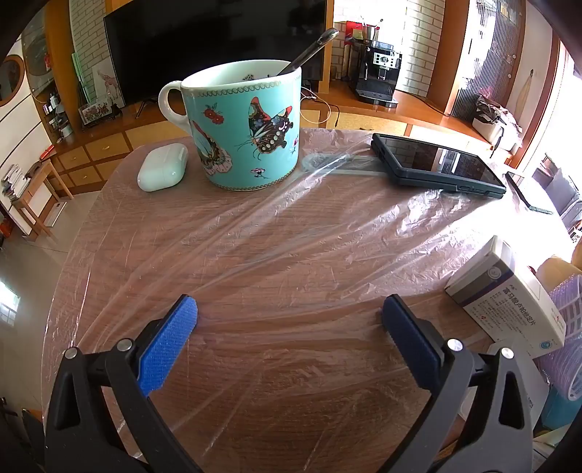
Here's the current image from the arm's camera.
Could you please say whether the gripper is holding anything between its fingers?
No, it's empty.

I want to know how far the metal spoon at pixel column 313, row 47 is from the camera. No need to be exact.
10 cm

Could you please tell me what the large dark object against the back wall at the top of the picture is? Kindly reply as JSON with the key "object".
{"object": "television"}

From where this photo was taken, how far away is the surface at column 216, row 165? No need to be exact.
15 cm

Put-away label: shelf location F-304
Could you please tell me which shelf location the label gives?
The label gives shelf location F-304.

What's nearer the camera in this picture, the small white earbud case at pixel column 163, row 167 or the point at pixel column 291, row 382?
the point at pixel column 291, row 382

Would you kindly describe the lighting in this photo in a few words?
Bright, with daylight from the right.

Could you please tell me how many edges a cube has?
A cube has 12 edges.

